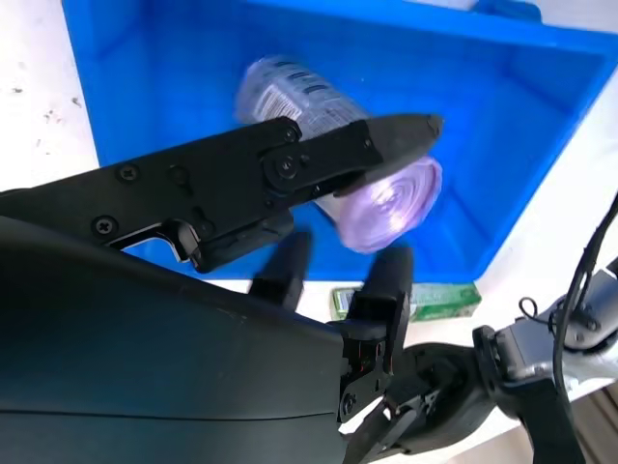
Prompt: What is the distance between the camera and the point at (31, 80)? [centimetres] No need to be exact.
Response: 21

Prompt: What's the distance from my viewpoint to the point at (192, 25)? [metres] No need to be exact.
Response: 0.21

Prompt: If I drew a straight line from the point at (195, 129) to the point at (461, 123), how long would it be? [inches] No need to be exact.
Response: 8

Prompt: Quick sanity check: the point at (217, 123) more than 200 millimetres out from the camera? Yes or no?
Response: Yes.

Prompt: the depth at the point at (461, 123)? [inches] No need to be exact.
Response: 11

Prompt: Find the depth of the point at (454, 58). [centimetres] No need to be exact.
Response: 25

